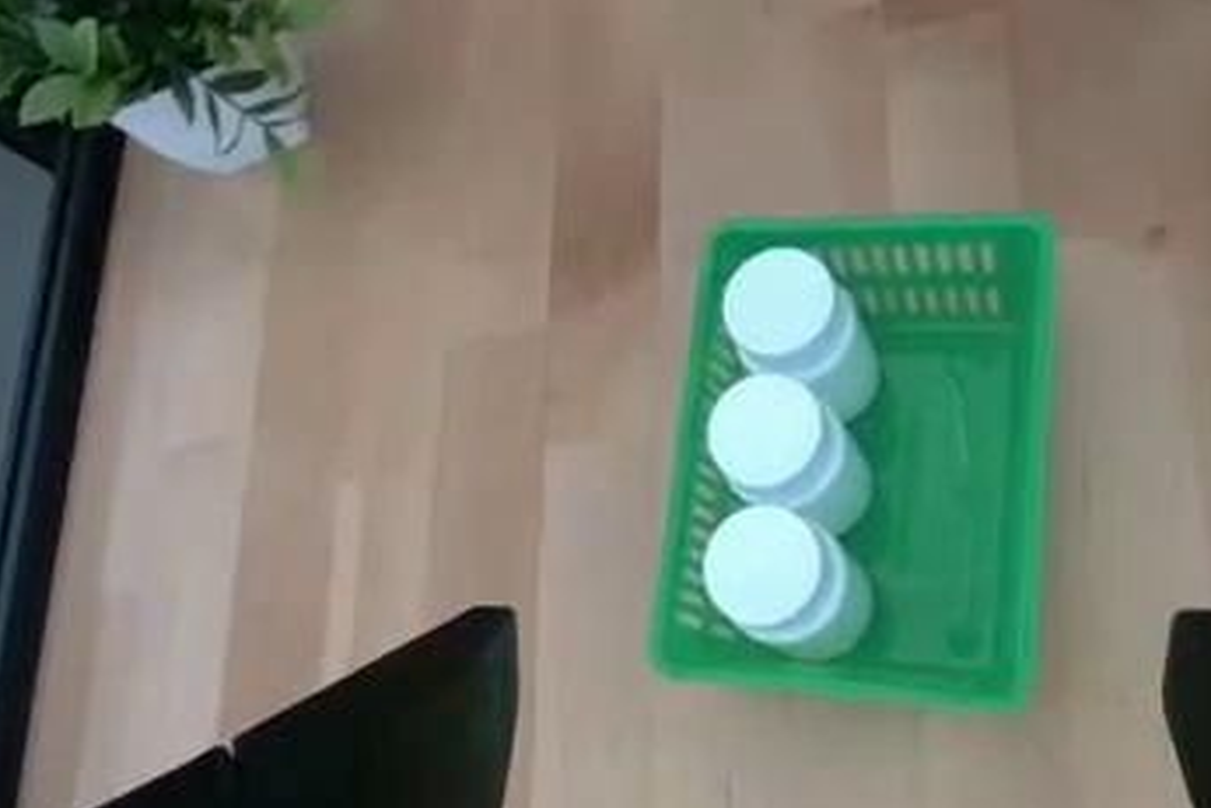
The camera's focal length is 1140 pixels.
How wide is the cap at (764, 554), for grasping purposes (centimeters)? 3.4cm.
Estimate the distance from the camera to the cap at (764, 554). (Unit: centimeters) 33.1cm.
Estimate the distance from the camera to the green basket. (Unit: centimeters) 37.6cm.
